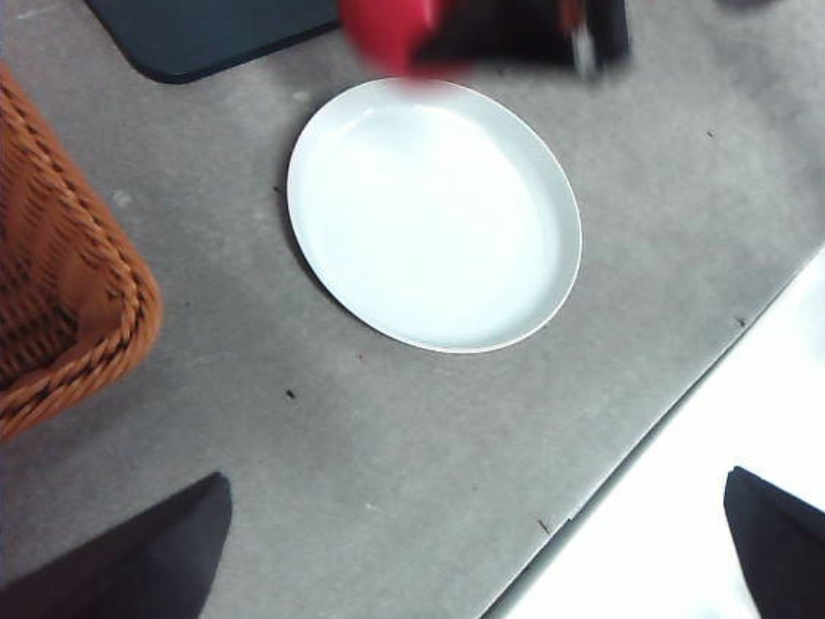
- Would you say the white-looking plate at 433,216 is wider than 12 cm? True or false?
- True.
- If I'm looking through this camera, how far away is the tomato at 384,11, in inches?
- I'd estimate 11.2 in.
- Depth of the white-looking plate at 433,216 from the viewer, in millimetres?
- The depth is 422 mm.
